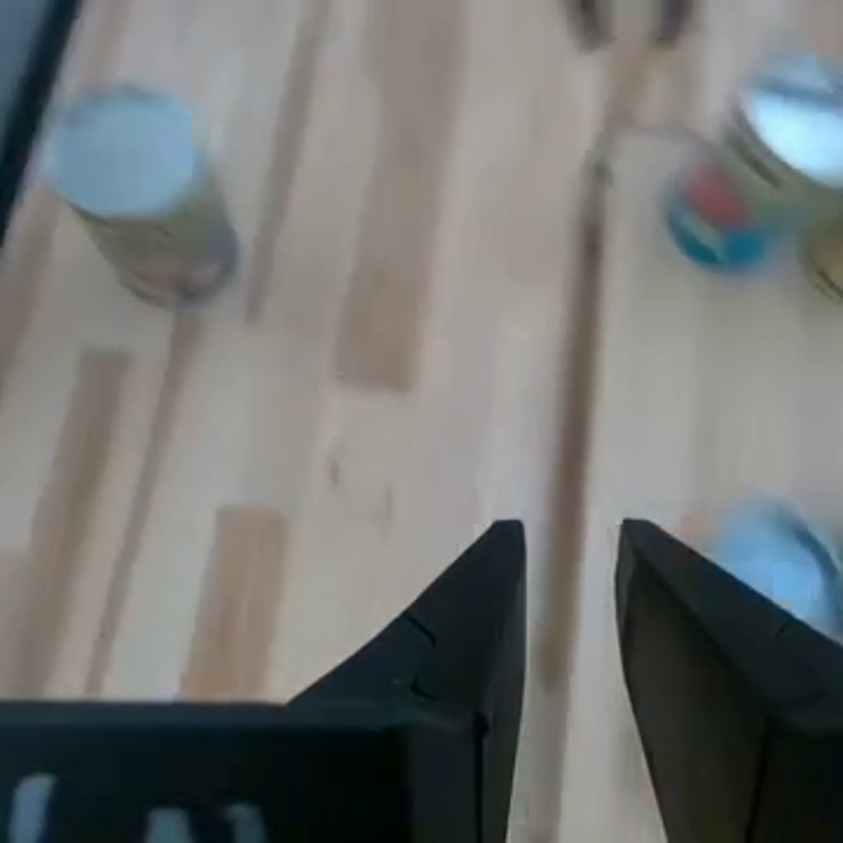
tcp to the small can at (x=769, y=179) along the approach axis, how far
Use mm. ~279 mm.
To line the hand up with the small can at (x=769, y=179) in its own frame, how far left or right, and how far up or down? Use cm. Right: 11 cm and up: 4 cm.
